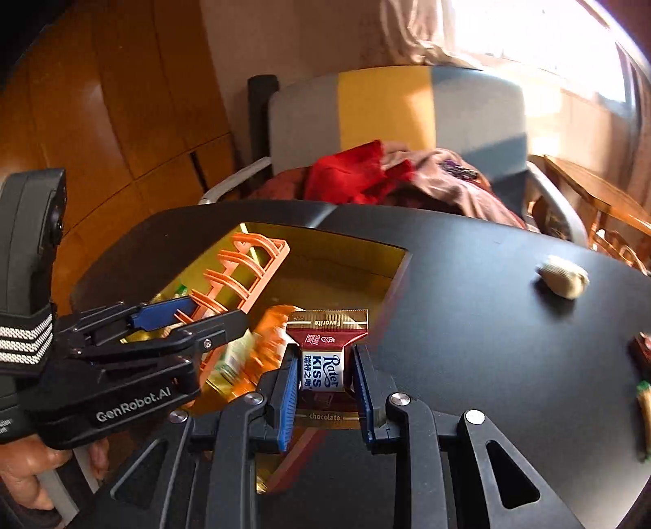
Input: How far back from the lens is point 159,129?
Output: I'd estimate 91.3 cm.
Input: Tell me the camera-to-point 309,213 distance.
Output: That's 50.4 cm.
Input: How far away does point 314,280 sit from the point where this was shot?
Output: Somewhere near 33.7 cm.
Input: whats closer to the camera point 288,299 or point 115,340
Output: Point 115,340 is the nearer one.
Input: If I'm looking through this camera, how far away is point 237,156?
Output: Around 146.9 cm.
